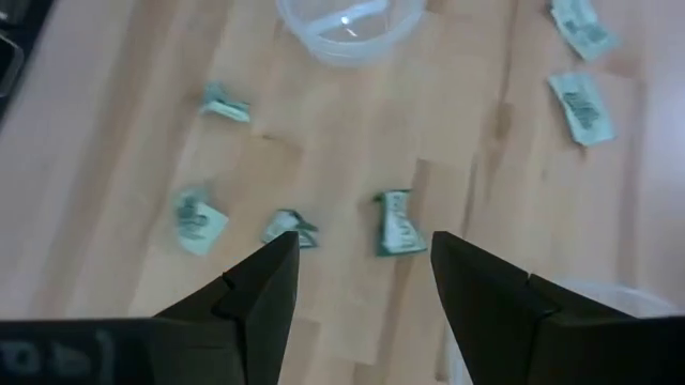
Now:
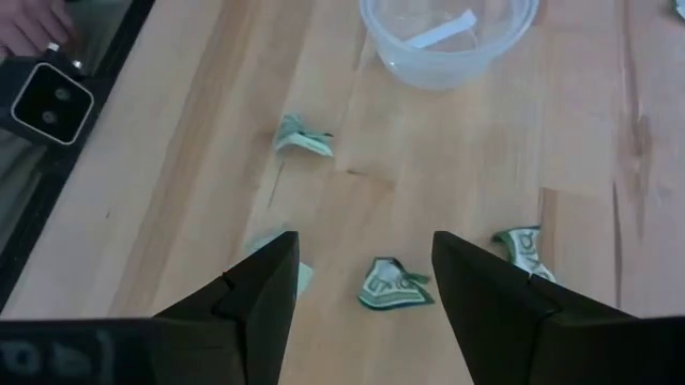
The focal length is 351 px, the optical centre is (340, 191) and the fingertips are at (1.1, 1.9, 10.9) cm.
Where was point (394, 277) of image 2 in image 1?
[293, 226]
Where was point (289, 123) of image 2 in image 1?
[210, 91]
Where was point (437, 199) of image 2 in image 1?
[336, 164]
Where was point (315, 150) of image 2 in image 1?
[232, 117]
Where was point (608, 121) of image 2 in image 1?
[480, 107]
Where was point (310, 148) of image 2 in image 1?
[228, 115]
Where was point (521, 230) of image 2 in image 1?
[395, 192]
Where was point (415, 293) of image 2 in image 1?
[304, 238]
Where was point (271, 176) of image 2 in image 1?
[195, 137]
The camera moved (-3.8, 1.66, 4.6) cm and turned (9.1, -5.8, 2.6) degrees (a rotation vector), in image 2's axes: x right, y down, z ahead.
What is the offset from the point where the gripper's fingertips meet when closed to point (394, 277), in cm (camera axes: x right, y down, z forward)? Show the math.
Same point in image 1: (293, 226)
Lens distortion: small
Without the rotation = (293, 226) rotated by (-9.1, 5.8, -2.6) degrees = (331, 285)
Parallax in x = 331 - 394 = -63 px
Pixels from centre = 331 - 340 = -9 px
Depth = (focal length * move right - pixels from centre * move ahead) / parallax = (351 * (-3.8) - (-9) * 4.6) / (-63) = (-1333.8 - (-41.4)) / (-63) = -1292.4 / (-63) = 20.5 cm
Right of the camera = (x - centre x) * depth / focal length = (394 - 340) * 20.5 / 351 = 3.2 cm
Down from the camera = (y - centre y) * depth / focal length = (277 - 191) * 20.5 / 351 = 5.0 cm
Offset = (right, down, depth) - fingertips = (3.2, 5.0, 20.5) - (1.1, 1.9, 10.9) = (2.1, 3.1, 9.6) cm
Between the fingers? no
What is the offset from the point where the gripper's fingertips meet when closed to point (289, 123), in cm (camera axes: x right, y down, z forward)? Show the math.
Same point in image 1: (210, 91)
Lens distortion: small
Without the rotation = (210, 91) rotated by (-9.1, 5.8, -2.6) degrees = (249, 156)
Parallax in x = 249 - 289 = -40 px
Pixels from centre = 249 - 340 = -91 px
Depth = (focal length * move right - pixels from centre * move ahead) / parallax = (351 * (-3.8) - (-91) * 4.6) / (-40) = (-1333.8 - (-418.6)) / (-40) = -915.2 / (-40) = 22.9 cm
Right of the camera = (x - centre x) * depth / focal length = (289 - 340) * 22.9 / 351 = -3.3 cm
Down from the camera = (y - centre y) * depth / focal length = (123 - 191) * 22.9 / 351 = -4.4 cm
Offset = (right, down, depth) - fingertips = (-3.3, -4.4, 22.9) - (1.1, 1.9, 10.9) = (-4.4, -6.3, 12.0) cm
Between the fingers? no
